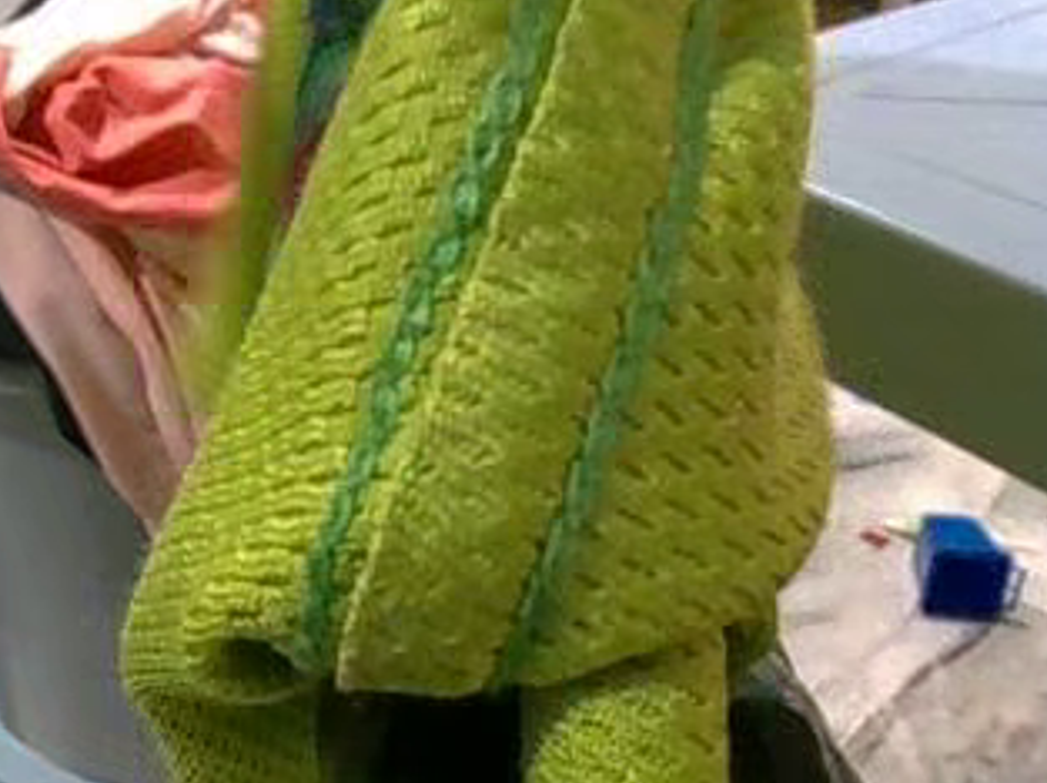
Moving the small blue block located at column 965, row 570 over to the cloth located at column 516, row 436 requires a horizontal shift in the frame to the left.
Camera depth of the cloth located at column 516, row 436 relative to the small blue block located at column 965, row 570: closer.
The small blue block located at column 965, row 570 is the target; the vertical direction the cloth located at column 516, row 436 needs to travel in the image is down.
